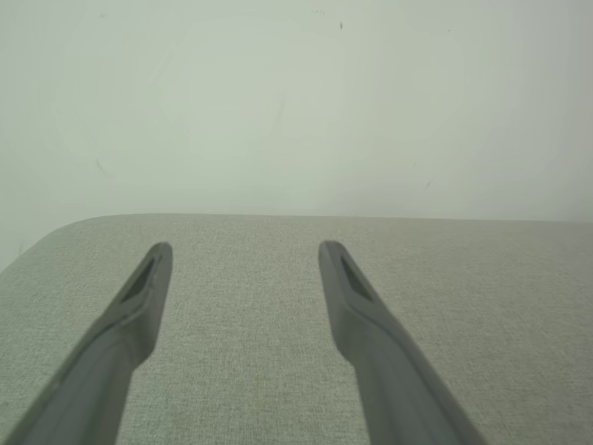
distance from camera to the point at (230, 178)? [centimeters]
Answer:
I'd say 64.7 cm.
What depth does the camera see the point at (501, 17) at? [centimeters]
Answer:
About 59.3 cm.
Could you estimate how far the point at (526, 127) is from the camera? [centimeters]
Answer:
It's roughly 66.4 cm from the lens.
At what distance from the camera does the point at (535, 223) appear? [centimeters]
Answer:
53.7 cm, roughly.
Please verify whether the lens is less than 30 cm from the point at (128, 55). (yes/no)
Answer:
no
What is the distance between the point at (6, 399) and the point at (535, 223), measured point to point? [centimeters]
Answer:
Just about 63.0 cm.
